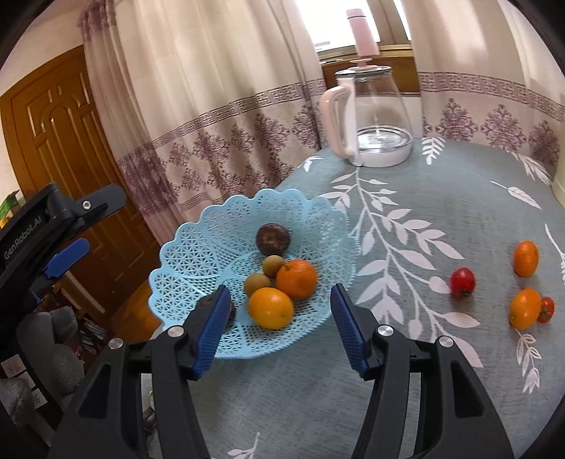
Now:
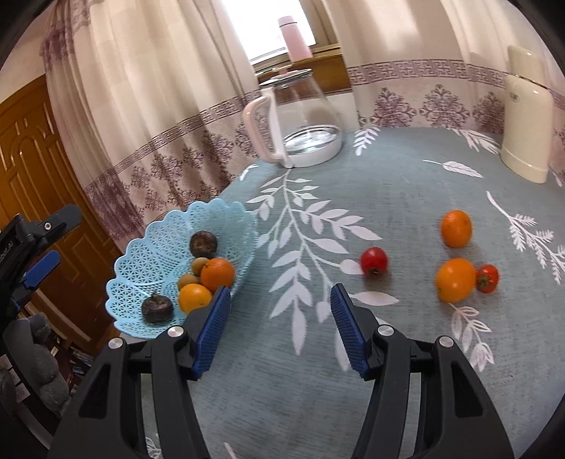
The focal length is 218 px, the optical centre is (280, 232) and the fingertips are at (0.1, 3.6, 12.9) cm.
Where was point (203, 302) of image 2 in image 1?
[286, 313]
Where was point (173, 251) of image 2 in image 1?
[232, 241]
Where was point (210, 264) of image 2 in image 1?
[291, 266]
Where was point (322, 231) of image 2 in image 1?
[408, 242]
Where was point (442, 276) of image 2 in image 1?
[517, 304]
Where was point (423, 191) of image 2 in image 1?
[496, 215]
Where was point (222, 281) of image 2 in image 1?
[305, 287]
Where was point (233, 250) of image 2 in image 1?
[310, 250]
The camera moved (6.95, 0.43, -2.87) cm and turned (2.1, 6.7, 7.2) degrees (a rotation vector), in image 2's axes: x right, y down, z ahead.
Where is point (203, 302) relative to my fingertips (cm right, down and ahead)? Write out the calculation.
Same point in image 1: (286, 313)
Lens distortion: too large to triangulate
Depth ≈ 20.0 cm
Right of the camera ≈ -7.7 cm
Down from the camera ≈ 6.9 cm
Offset = (right, down, depth) - fingertips = (-7.7, 6.9, 20.0) - (0.1, 3.6, 12.9) = (-7.8, 3.3, 7.1) cm
Between the fingers? no
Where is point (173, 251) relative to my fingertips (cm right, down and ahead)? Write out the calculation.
Same point in image 1: (232, 241)
Lens distortion: too large to triangulate
Depth ≈ 30.7 cm
Right of the camera ≈ -16.4 cm
Down from the camera ≈ 2.9 cm
Offset = (right, down, depth) - fingertips = (-16.4, 2.9, 30.7) - (0.1, 3.6, 12.9) = (-16.5, -0.7, 17.8) cm
Between the fingers? no
